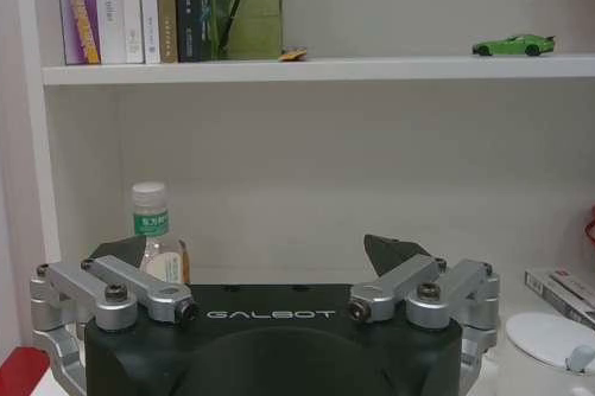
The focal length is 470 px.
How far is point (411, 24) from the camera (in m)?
0.677
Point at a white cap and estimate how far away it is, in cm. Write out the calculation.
Location: (150, 195)
Edges: (132, 195), (165, 195)
Apparent size = 165 - 132 = 33 px
True size ≈ 3.8 cm
Distance = focal length × true size / apparent size = 470 × 3.8 / 33 = 54.1 cm
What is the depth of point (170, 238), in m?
0.558
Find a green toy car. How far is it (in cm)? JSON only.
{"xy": [524, 44], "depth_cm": 51.2}
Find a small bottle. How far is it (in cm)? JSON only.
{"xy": [165, 255], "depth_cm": 54.2}
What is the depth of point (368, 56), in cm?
68.3
